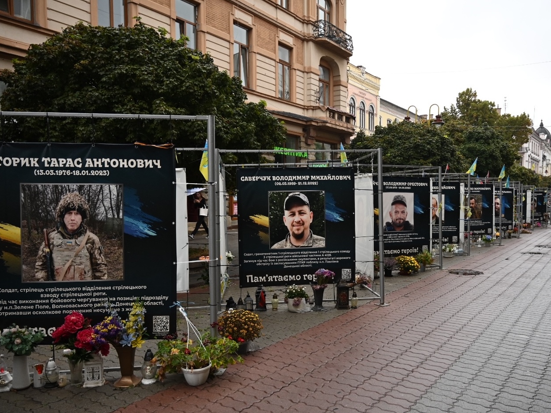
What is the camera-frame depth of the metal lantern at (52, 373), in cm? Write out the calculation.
Opposite edges: (52, 358), (50, 388)
Real size across the line of sight ≈ 37.2 cm
Size in the image = √((52 - 50)² + (388 - 358)²) = 30 px
Focal length ≈ 470 px
Distance = focal length · real size / size in the image = 470 · 37.2 / 30 = 582.8 cm
